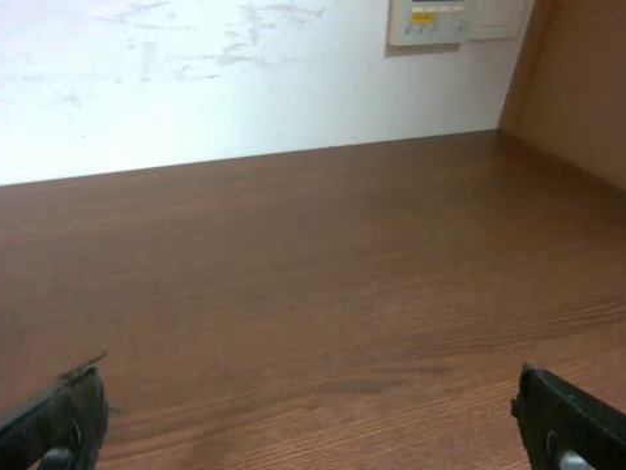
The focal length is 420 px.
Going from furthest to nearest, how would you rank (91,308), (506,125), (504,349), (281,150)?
(506,125), (281,150), (91,308), (504,349)

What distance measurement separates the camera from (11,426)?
66 millimetres

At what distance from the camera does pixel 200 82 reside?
544 millimetres

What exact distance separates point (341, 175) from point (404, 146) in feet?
0.50

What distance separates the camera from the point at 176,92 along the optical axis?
54.1cm

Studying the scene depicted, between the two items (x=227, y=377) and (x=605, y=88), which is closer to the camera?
(x=227, y=377)

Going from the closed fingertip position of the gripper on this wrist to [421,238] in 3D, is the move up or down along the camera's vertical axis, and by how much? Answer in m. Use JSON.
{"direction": "up", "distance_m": 0.031}

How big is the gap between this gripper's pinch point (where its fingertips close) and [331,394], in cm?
19.8

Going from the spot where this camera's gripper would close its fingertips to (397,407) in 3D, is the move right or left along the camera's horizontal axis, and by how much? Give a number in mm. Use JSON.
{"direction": "right", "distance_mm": 54}

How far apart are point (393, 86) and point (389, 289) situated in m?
0.38

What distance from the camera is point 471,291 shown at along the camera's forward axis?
0.37 metres

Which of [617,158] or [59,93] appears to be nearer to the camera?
[59,93]

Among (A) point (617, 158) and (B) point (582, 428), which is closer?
(B) point (582, 428)

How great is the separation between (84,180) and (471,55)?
0.58 m

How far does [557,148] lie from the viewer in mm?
635

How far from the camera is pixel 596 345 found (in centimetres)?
31.8

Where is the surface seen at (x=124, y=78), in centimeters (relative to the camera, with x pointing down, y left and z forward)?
(-19.1, 23.0, 51.4)

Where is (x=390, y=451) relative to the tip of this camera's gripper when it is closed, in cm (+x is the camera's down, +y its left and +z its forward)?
(9.2, -4.5, 15.2)

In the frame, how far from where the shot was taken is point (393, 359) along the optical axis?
0.30 m

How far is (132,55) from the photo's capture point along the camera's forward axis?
0.50 m

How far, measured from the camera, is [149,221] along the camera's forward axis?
46.1 cm

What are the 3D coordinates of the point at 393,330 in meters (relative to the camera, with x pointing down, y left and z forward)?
(0.074, -0.062, 0.328)

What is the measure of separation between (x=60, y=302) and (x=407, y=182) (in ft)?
1.34

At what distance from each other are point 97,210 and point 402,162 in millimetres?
401

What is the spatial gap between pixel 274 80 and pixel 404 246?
300 mm

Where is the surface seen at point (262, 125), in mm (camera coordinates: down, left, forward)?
(-154, 71, 600)

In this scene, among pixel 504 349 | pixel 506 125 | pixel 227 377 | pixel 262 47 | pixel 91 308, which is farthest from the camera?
pixel 506 125
